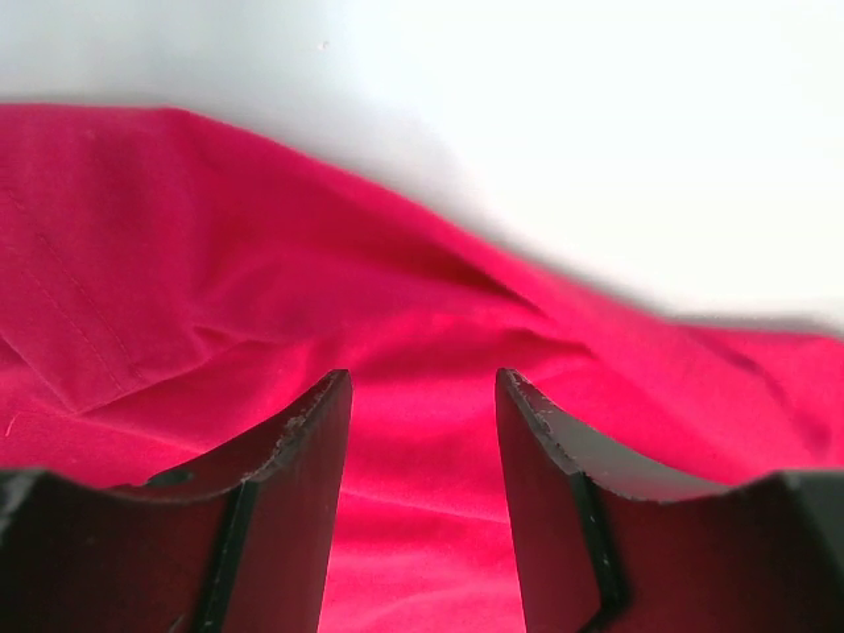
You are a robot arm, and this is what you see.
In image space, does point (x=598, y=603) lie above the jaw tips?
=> No.
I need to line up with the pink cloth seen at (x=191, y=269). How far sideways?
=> Close to 0.067 m left.
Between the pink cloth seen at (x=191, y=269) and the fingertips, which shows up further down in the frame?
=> The fingertips are further down in the frame.
